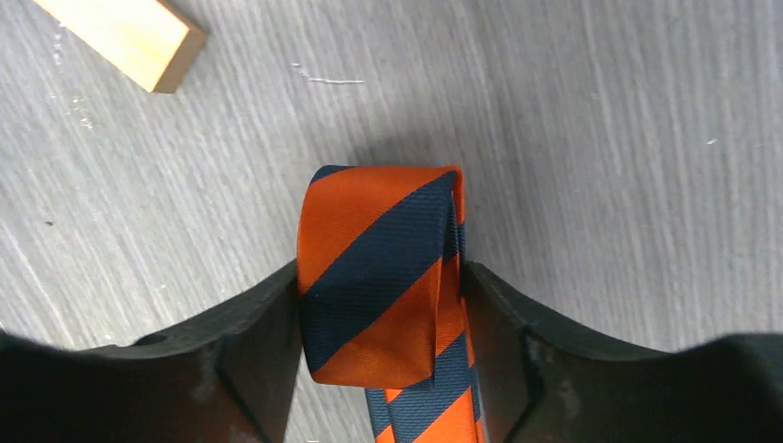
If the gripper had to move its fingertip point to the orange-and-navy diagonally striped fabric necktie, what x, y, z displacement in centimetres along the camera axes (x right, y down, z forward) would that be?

(0.0, -1.1, -4.1)

